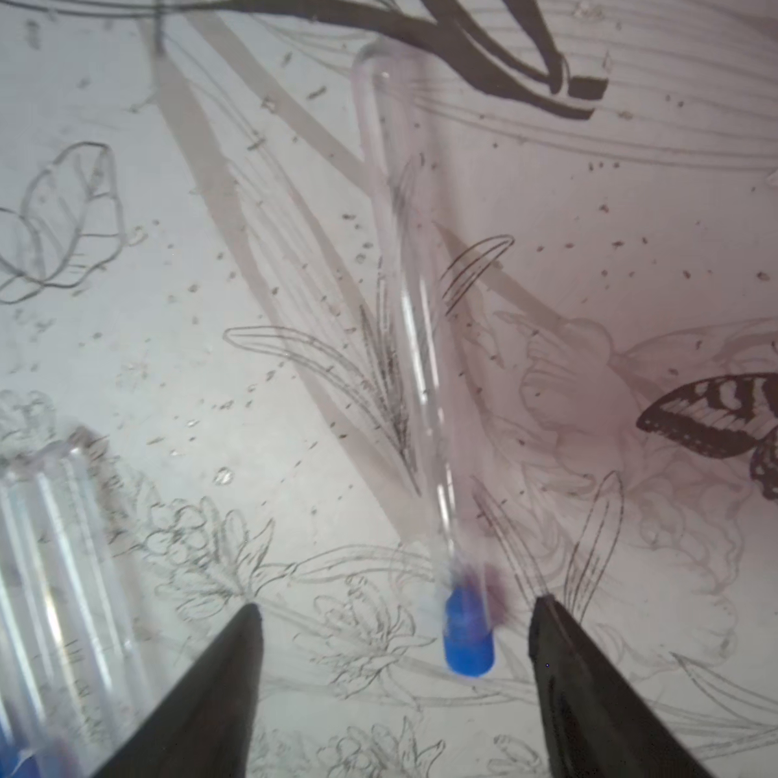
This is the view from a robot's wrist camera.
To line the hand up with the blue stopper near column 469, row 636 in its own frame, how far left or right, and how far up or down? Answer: Go 2 cm right and 4 cm down.
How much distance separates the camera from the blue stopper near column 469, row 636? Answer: Depth: 14 cm.
